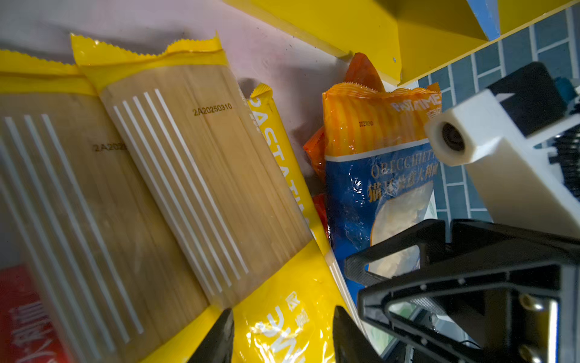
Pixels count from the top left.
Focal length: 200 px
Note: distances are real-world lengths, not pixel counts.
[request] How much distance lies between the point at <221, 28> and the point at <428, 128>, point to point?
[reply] 19.4 centimetres
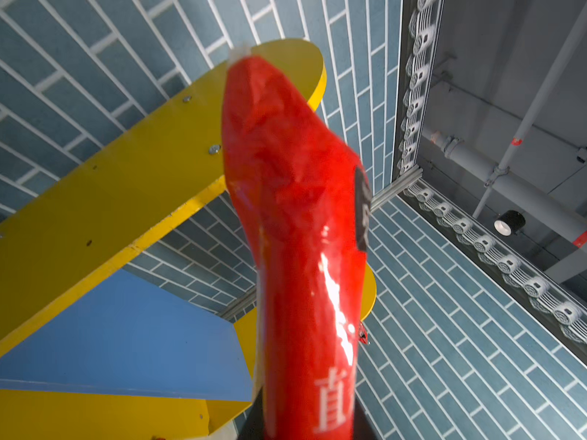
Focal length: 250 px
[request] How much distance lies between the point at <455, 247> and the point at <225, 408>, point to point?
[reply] 77.5 centimetres
